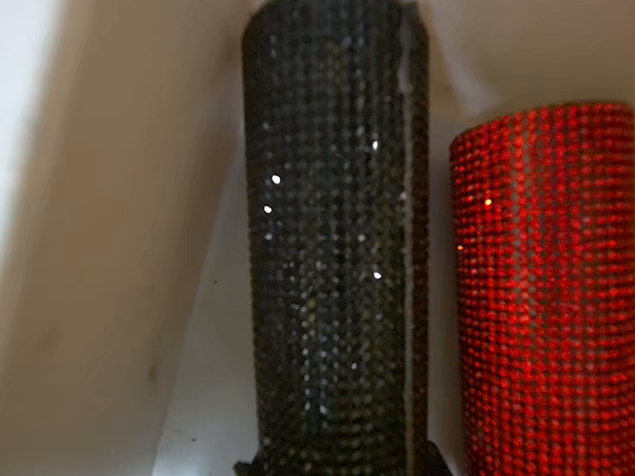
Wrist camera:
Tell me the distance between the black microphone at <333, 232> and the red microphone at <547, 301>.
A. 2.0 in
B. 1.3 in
A.
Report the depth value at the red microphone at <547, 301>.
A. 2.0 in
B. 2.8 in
B.
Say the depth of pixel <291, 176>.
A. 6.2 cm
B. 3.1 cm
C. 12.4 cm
A.
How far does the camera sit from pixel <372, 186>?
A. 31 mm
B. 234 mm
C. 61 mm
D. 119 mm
C.
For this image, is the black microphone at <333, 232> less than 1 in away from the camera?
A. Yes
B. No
B.
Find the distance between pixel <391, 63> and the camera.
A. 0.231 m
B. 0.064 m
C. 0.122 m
B.
